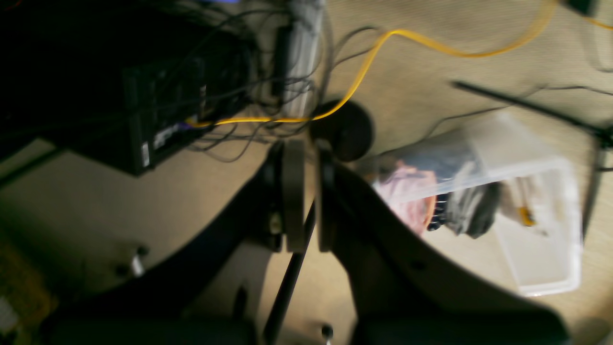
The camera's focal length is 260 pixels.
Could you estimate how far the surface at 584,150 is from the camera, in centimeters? Looks like 46.9cm.
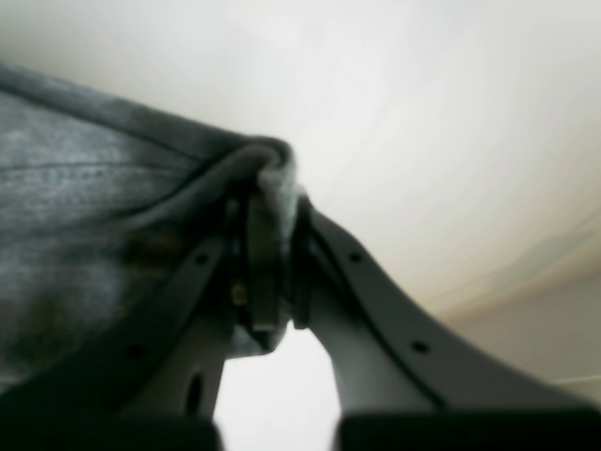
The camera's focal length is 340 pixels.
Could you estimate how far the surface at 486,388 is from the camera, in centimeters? Looks like 5.1cm.
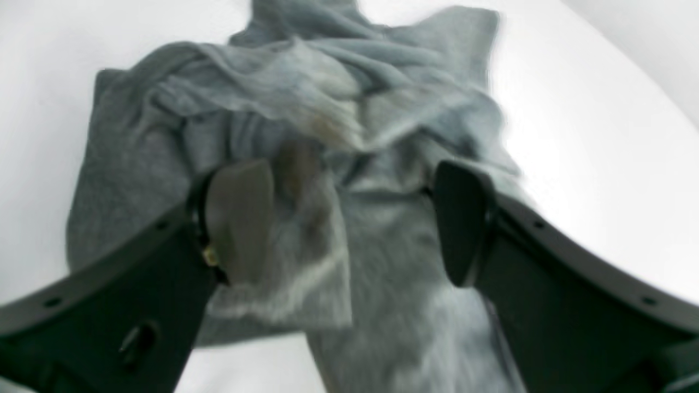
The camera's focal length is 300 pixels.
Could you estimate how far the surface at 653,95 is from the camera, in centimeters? Looks like 33.4cm.
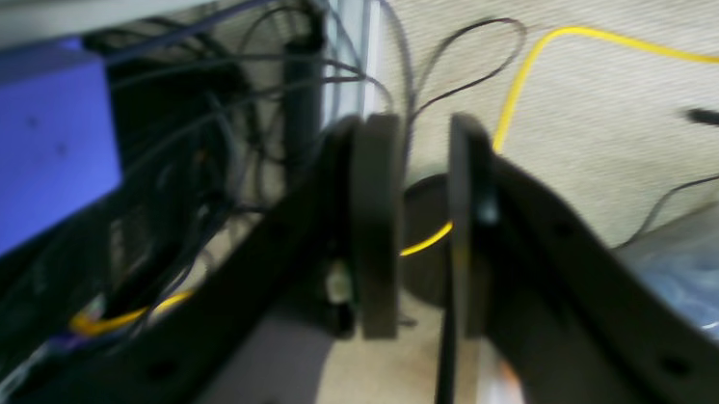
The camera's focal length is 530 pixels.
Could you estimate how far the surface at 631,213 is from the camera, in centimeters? Looks like 64.3cm.
